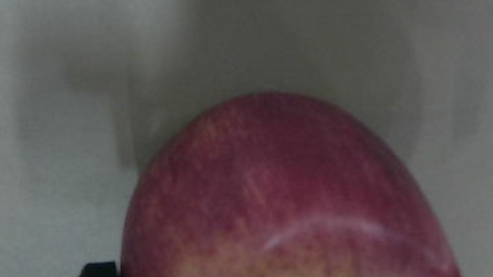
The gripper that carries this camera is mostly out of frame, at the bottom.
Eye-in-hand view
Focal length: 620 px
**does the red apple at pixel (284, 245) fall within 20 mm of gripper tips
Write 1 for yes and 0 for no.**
0

